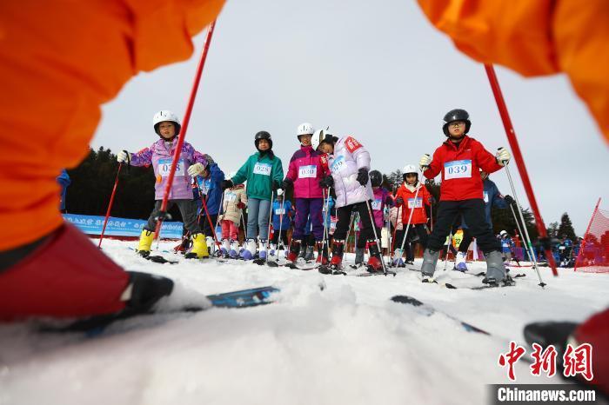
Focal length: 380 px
how far away is the ski near x=214, y=302 from the camera in this shot
approximately 107 cm
